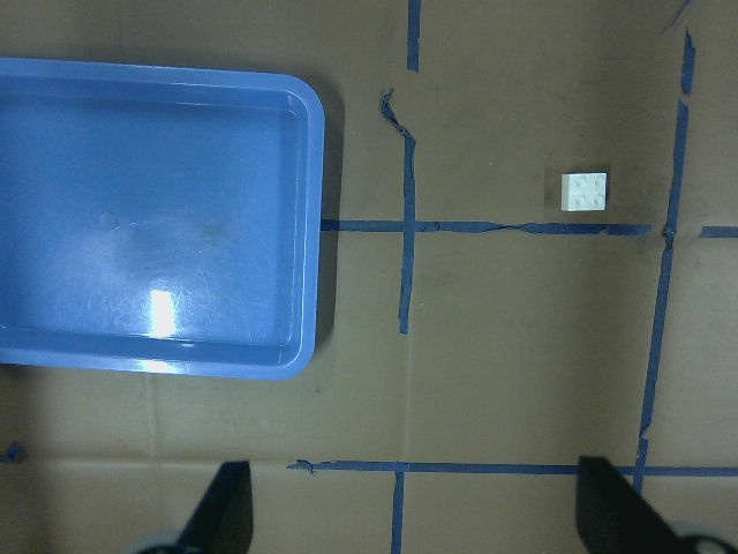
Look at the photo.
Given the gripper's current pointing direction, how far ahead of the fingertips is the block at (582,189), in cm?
31.0 centimetres

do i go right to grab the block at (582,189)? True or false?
True

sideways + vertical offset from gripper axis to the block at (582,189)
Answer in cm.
16.9 centimetres to the right, 10.5 centimetres up

